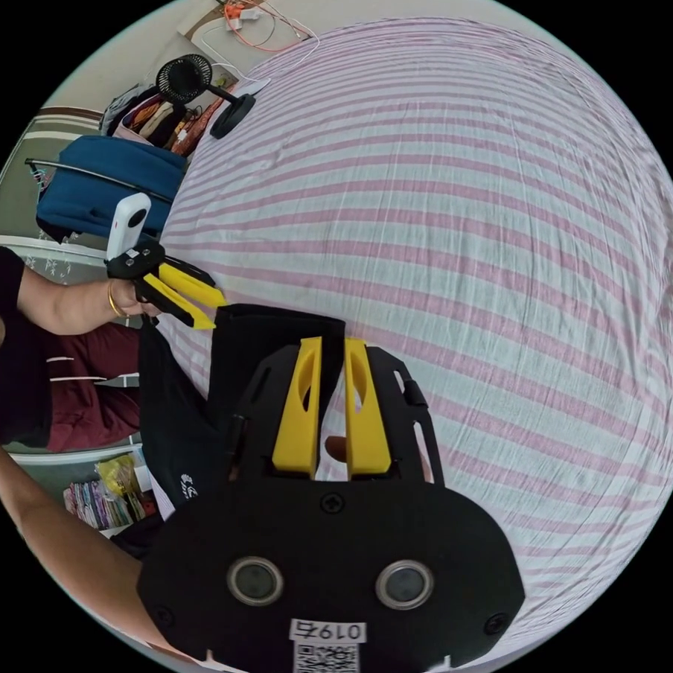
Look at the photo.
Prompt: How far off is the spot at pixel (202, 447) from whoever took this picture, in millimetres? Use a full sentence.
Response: The distance between the camera and the spot at pixel (202, 447) comes out to 340 mm.

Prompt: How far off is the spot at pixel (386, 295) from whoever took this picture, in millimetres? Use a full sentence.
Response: The distance between the camera and the spot at pixel (386, 295) comes out to 190 mm.

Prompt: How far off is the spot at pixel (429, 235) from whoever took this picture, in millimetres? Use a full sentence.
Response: The distance between the camera and the spot at pixel (429, 235) comes out to 170 mm.

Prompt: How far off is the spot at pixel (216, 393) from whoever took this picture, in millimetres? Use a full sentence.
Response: The distance between the camera and the spot at pixel (216, 393) comes out to 315 mm.

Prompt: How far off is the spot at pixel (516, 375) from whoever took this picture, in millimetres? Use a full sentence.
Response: The distance between the camera and the spot at pixel (516, 375) comes out to 133 mm.

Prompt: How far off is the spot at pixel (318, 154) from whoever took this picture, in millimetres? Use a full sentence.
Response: The distance between the camera and the spot at pixel (318, 154) comes out to 234 mm.

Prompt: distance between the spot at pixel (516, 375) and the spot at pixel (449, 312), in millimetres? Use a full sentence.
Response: The spot at pixel (516, 375) and the spot at pixel (449, 312) sit about 81 mm from each other.

